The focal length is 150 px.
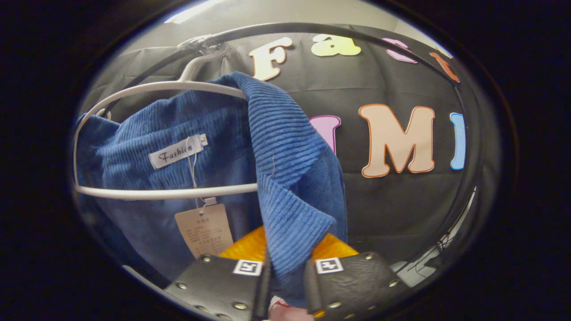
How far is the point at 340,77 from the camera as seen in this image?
17.27 inches

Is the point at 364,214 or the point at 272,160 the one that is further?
the point at 364,214

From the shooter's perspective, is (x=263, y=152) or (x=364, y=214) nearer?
(x=263, y=152)

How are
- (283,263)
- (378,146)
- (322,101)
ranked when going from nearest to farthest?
(283,263) < (378,146) < (322,101)

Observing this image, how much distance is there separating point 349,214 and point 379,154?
30.7 cm

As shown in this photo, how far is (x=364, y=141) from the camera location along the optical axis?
1.476ft

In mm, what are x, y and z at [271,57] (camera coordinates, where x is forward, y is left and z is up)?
(548, 78, 646)

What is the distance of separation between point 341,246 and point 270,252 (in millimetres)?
51

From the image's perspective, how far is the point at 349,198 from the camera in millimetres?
516

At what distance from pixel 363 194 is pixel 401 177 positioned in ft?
0.590

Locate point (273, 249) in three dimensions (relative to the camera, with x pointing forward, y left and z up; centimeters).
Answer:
(7.9, 0.9, -6.4)

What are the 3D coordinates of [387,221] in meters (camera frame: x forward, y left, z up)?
(0.460, -0.444, -0.288)

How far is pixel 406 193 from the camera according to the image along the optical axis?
1.362ft

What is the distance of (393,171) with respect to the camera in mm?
429

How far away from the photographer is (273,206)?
90 mm

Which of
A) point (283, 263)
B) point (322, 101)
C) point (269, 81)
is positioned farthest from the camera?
point (269, 81)

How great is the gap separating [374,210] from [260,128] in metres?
0.596

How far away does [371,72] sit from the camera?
0.377 m

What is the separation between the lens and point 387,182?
44.5cm

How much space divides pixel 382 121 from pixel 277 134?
475 millimetres

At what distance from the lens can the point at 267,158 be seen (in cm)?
9.4

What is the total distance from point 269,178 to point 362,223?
0.606 m

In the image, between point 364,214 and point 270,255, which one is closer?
point 270,255
